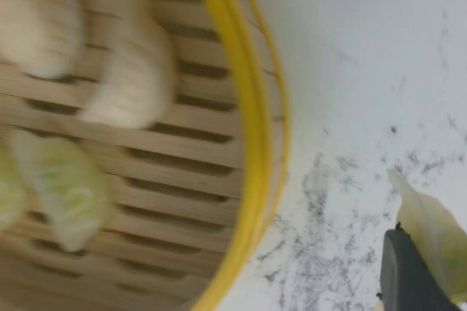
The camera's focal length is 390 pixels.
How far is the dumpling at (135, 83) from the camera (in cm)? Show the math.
Real size ≈ 4.6 cm
Edge pixels: (118, 126), (160, 25)
Size in the image = sqrt((160 - 118)^2 + (126 - 25)^2) = 109 px
Distance from the camera = focal length * real size / size in the image = 390 * 4.6 / 109 = 16.5 cm
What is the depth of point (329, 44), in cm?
18.6
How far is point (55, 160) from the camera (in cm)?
18.2
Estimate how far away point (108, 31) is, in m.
0.161
